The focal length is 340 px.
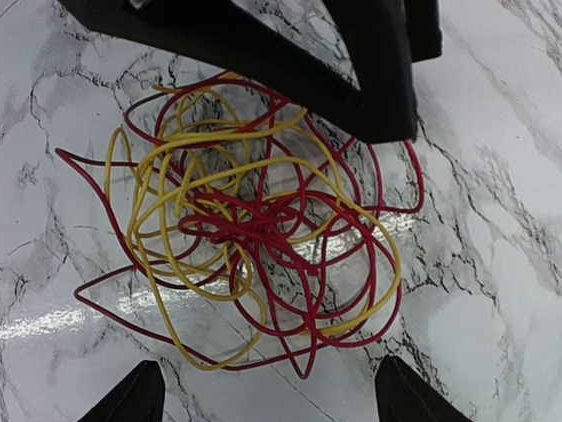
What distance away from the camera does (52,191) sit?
150 mm

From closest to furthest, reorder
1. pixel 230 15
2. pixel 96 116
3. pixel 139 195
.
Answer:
pixel 230 15 → pixel 139 195 → pixel 96 116

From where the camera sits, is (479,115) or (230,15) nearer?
(230,15)

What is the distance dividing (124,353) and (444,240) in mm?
158

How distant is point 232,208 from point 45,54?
0.158 meters

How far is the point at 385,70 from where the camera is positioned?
60 mm

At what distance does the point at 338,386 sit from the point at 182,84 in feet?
0.528

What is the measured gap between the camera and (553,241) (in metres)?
0.151

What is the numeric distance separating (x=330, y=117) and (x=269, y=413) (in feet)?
0.419

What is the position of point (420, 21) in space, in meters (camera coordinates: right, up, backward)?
(0.042, 0.056, -0.086)

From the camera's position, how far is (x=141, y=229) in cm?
14.7

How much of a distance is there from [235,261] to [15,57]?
19.7cm

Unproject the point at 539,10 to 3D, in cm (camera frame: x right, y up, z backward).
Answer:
(19.4, 14.7, -17.6)

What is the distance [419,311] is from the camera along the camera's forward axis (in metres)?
0.145

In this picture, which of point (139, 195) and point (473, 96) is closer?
point (139, 195)

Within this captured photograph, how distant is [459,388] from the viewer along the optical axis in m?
0.139

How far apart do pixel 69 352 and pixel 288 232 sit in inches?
4.86

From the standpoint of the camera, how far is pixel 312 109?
0.080m

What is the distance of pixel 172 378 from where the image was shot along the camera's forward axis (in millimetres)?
138

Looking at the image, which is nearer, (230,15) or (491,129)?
(230,15)

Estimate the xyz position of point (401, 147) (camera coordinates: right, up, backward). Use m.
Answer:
(0.058, 0.030, -0.156)

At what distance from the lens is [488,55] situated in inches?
6.56

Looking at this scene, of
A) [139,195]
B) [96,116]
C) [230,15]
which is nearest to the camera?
[230,15]
